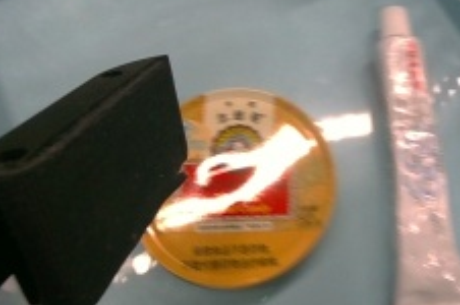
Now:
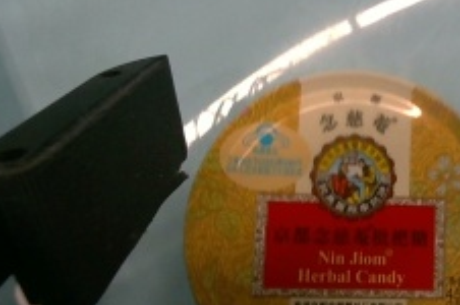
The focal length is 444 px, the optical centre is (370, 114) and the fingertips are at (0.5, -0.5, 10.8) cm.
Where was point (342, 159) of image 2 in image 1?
[230, 138]
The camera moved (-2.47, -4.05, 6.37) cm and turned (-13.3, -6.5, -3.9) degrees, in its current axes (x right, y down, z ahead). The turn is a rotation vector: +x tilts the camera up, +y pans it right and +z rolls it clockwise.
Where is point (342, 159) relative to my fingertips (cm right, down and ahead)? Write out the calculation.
Same point in image 1: (230, 138)
Lens distortion: small
With the camera's turn undone = (230, 138) rotated by (13.3, 6.5, 3.9) degrees = (284, 27)
Shift in y = 27 - 159 = -132 px
Pixels from centre = 27 - 114 = -87 px
Depth = (focal length * move down - pixels from centre * move ahead) / shift = (444 * (-4.05) - (-87) * 6.37) / (-132) = (-1798.2 - (-554.19)) / (-132) = -1244.01 / (-132) = 9.4 cm
Right of the camera = (x - centre x) * depth / focal length = (342 - 370) * 9.4 / 444 = -0.6 cm
Down from the camera = (y - centre y) * depth / focal length = (159 - 114) * 9.4 / 444 = 1.0 cm
From the fingertips = (right, down, depth) - fingertips = (-0.6, 1.0, 9.4) - (0.5, -0.5, 10.8) = (-1.1, 1.5, -1.4) cm
Between the fingers? yes
